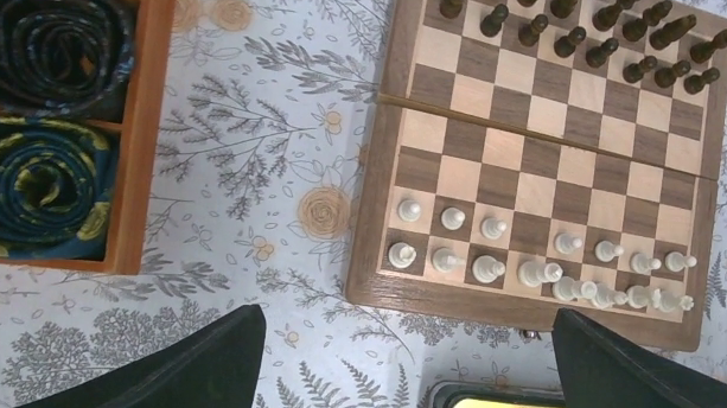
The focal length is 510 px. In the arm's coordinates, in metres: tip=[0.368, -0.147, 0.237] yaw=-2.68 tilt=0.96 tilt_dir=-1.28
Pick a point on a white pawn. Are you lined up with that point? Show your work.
White pawn: pixel (610, 250)
Spot straight below the gripper: (346, 301)
Gap right in the picture ≈ 0.198 m
Gap up in the picture ≈ 0.038 m
Picture right, in the arm's axes = (cos(yaw), sin(yaw)) = (cos(-2.68), sin(-2.68)) = (-0.895, -0.445)
Picture up, in the arm's axes = (-sin(yaw), cos(yaw)) = (0.445, -0.895)
Move = gap right × picture right + gap up × picture up = 0.198 × (-0.895, -0.445) + 0.038 × (0.445, -0.895) = (-0.160, -0.122) m
New position = tip + move = (0.368, -0.147) + (-0.160, -0.122) = (0.208, -0.269) m
Length of the move = √((-0.160)² + (-0.122)²) = 0.201 m
Lined up (within 0.02 m)? 0.201 ≥ 0.02, so no
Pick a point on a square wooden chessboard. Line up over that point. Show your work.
Square wooden chessboard: pixel (518, 138)
Spot straight below the gripper: (346, 301)
Gap right in the picture ≈ 0.128 m
Gap up in the picture ≈ 0.122 m
Picture right, in the arm's axes = (cos(yaw), sin(yaw)) = (cos(-2.68), sin(-2.68)) = (-0.895, -0.445)
Picture up, in the arm's axes = (-sin(yaw), cos(yaw)) = (0.445, -0.895)
Move = gap right × picture right + gap up × picture up = 0.128 × (-0.895, -0.445) + 0.122 × (0.445, -0.895) = (-0.060, -0.166) m
New position = tip + move = (0.368, -0.147) + (-0.060, -0.166) = (0.308, -0.313) m
Length of the move = √((-0.060)² + (-0.166)²) = 0.177 m
Lined up already (within 0.02 m)? 0.177 ≥ 0.02, so no
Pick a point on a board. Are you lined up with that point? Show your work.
Board: pixel (498, 81)
Spot straight below the gripper: (346, 301)
Gap right in the picture ≈ 0.112 m
Gap up in the picture ≈ 0.164 m
Picture right, in the arm's axes = (cos(yaw), sin(yaw)) = (cos(-2.68), sin(-2.68)) = (-0.895, -0.445)
Picture up, in the arm's axes = (-sin(yaw), cos(yaw)) = (0.445, -0.895)
Move = gap right × picture right + gap up × picture up = 0.112 × (-0.895, -0.445) + 0.164 × (0.445, -0.895) = (-0.027, -0.197) m
New position = tip + move = (0.368, -0.147) + (-0.027, -0.197) = (0.341, -0.344) m
Length of the move = √((-0.027)² + (-0.197)²) = 0.199 m
Lined up (within 0.02 m)? 0.199 ≥ 0.02, so no
